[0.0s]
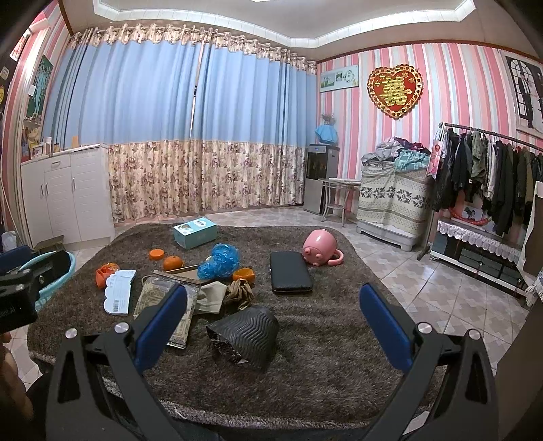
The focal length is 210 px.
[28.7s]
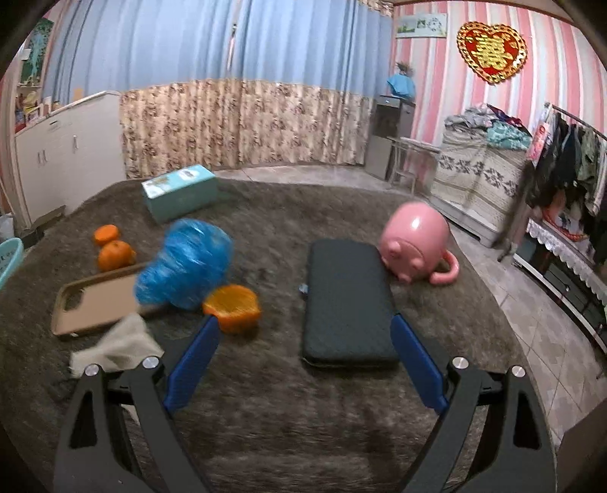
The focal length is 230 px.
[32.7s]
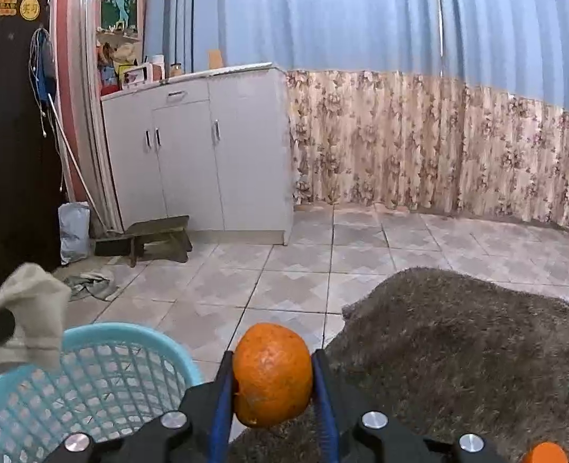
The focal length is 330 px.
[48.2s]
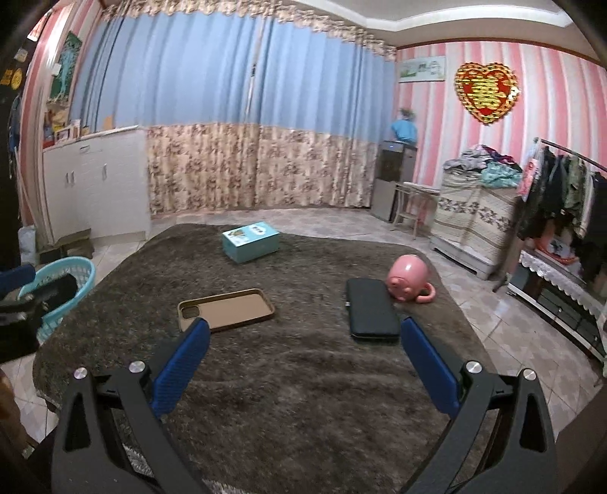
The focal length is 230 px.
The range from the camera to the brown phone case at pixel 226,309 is 0.4 m.
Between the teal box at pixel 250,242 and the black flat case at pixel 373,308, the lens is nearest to the black flat case.
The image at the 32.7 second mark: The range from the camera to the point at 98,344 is 0.3 m.
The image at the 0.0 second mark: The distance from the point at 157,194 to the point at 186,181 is 0.4 m.
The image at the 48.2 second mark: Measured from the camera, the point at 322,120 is 2.4 m away.
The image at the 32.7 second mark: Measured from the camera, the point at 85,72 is 1.4 m away.
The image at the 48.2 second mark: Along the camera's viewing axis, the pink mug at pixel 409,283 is 0.4 m out.
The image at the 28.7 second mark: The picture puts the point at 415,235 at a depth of 0.2 m.
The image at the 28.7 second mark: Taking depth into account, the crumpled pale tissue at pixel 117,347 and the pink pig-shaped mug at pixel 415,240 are 0.3 m apart.
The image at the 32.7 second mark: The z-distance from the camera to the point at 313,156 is 2.1 m.
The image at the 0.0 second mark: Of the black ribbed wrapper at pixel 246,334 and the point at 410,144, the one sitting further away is the point at 410,144.
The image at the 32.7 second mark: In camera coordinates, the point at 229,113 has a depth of 1.5 m.
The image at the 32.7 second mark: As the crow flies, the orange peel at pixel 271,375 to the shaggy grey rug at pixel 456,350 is 0.2 m.
